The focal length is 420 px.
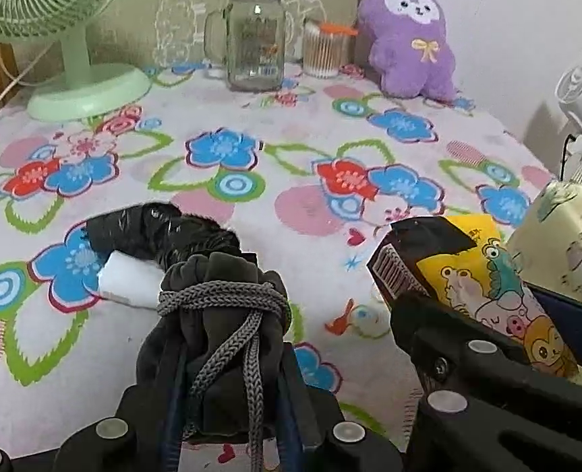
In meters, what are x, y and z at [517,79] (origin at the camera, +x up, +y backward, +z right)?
(0.314, -0.717, 0.474)

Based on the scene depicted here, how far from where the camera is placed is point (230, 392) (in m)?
0.095

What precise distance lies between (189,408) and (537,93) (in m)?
0.927

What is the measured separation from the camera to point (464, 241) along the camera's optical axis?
13.1cm

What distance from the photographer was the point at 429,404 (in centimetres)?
6.6

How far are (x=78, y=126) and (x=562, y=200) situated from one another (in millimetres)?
468

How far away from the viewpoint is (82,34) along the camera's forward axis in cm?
43.0

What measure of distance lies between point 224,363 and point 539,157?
3.253ft

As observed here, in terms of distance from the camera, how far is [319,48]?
54.9 centimetres

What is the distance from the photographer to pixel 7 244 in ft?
0.875

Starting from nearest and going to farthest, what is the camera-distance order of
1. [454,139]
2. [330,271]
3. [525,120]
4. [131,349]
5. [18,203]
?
[131,349], [330,271], [18,203], [454,139], [525,120]

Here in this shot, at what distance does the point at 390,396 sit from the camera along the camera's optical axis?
208 millimetres

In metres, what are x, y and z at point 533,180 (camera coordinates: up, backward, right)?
(0.062, -0.408, 0.276)

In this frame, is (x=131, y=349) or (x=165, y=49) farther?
(x=165, y=49)

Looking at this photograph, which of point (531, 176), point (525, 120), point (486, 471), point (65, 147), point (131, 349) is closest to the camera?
point (486, 471)

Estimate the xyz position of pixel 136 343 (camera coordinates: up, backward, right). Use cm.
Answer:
(-6.1, -21.8, -8.6)

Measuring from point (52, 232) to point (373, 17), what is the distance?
49.9cm

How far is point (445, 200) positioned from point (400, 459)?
0.316m

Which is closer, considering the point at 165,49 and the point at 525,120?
the point at 165,49

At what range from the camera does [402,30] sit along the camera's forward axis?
510 millimetres

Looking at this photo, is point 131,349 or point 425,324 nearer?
point 425,324

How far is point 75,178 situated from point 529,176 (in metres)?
0.475

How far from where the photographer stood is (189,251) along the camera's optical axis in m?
0.230
